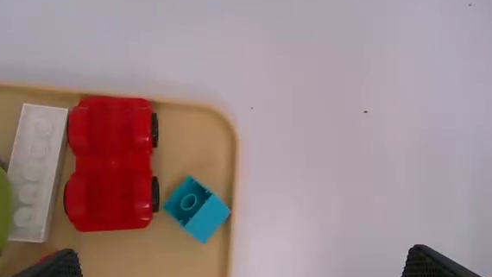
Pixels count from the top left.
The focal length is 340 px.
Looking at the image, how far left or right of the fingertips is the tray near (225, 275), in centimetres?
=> 1.3 centimetres left
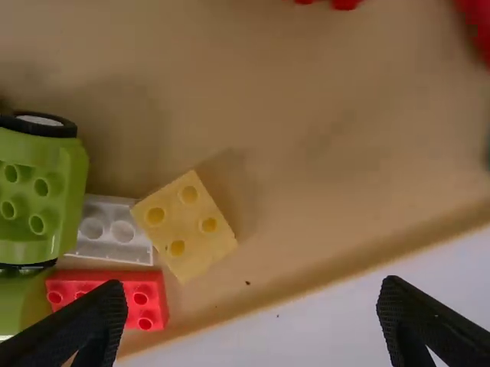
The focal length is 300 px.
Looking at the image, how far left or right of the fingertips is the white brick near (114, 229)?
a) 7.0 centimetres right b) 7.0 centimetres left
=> b)
